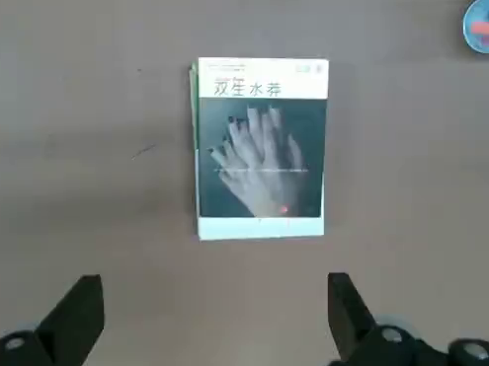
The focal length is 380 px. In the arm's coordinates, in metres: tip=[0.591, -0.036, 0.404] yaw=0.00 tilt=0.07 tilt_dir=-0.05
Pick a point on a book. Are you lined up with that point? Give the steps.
Book: at (260, 150)
Going straight down, the gripper lands at: (214, 151)
Error right in the image ≈ 0.060 m
Error up in the image ≈ 0.002 m
Image right, in the arm's axes = (cos(yaw), sin(yaw)) = (cos(0.00), sin(0.00)) = (1.000, 0.000)
Image up, in the arm's axes = (-sin(yaw), cos(yaw)) = (0.000, 1.000)
Move = error right × image right + error up × image up = 0.060 × (1.000, 0.000) + 0.002 × (0.000, 1.000) = (0.060, 0.002) m
Goal = tip + move = (0.591, -0.036) + (0.060, 0.002) = (0.651, -0.034) m
Distance to move = √(0.060² + 0.002²) = 0.060 m
Lined up (within 0.02 m)? 0.060 ≥ 0.02, so no
